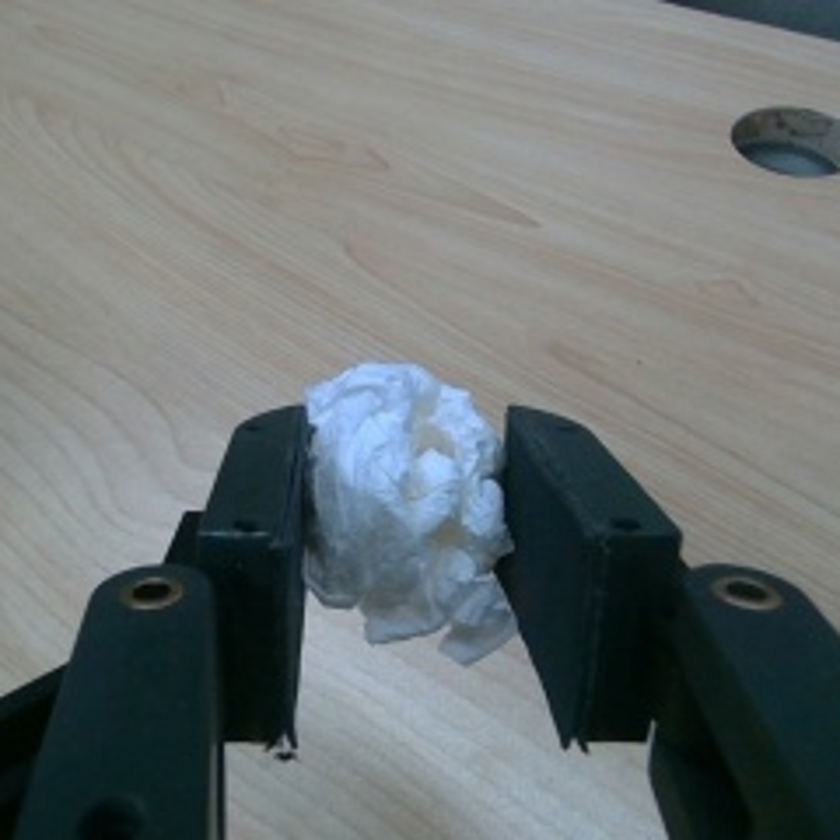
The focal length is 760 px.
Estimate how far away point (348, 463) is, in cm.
9.3
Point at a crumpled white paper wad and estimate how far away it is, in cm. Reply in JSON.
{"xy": [407, 502], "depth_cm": 9.1}
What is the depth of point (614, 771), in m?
0.18
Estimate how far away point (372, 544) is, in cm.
9.2
